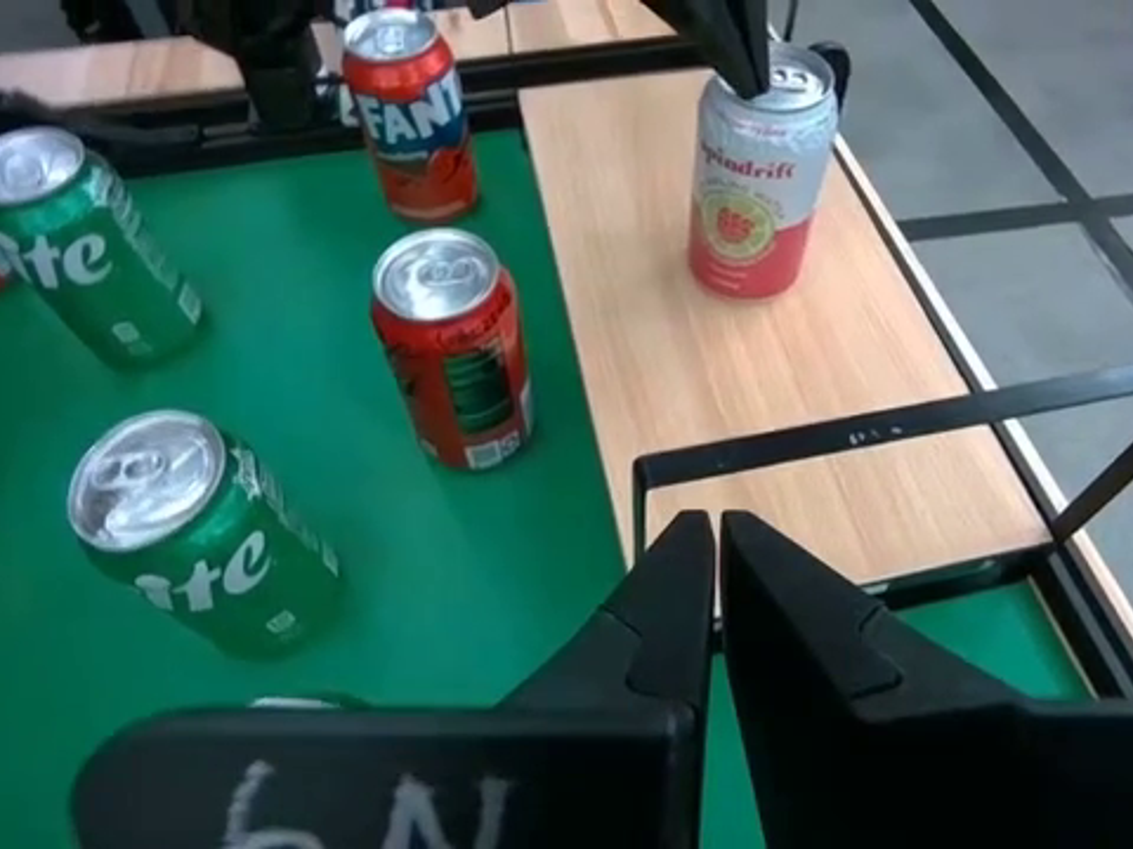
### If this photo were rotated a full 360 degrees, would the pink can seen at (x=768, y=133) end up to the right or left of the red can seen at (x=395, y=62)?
right

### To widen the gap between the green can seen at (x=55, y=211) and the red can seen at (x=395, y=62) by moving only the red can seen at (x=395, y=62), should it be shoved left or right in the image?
right

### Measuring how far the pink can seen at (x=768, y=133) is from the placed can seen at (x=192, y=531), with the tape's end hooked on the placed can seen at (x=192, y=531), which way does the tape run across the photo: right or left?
right

